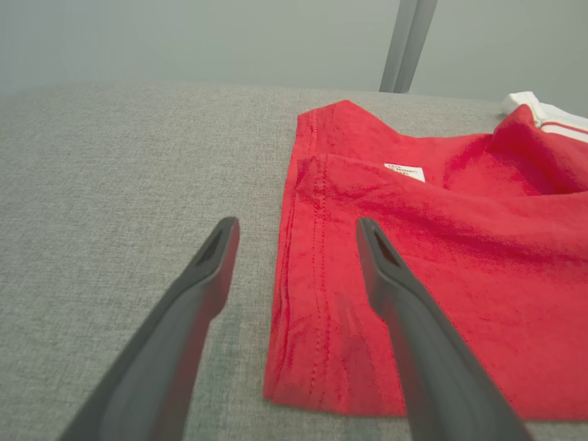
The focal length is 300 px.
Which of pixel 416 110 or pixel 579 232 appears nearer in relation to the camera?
pixel 579 232

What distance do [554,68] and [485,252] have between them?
70.5 cm

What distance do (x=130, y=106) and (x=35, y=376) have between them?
0.233 metres

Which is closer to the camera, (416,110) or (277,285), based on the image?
(277,285)

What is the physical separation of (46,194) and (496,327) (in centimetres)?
25.8

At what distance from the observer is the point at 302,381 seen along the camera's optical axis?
111 mm

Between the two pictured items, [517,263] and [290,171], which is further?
[290,171]

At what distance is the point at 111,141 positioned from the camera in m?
0.223

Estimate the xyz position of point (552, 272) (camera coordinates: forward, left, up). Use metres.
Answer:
(0.147, -0.129, -0.026)

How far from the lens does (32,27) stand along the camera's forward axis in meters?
0.529

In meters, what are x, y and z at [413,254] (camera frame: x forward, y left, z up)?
(0.154, -0.061, -0.017)

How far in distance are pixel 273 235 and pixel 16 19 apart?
2.427ft

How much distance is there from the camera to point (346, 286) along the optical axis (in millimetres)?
138

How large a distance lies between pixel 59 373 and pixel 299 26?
60.3 centimetres

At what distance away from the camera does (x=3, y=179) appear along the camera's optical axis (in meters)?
0.191

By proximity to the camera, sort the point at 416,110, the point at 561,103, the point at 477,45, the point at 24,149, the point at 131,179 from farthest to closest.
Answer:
the point at 561,103, the point at 477,45, the point at 416,110, the point at 24,149, the point at 131,179

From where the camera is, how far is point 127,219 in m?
0.170

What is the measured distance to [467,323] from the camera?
13.2 centimetres

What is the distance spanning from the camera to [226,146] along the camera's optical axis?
0.736 ft

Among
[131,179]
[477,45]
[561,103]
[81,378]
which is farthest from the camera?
[561,103]

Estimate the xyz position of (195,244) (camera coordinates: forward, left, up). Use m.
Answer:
(0.160, 0.053, -0.013)

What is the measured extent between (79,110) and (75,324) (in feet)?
0.733

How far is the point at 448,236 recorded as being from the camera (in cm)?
15.7
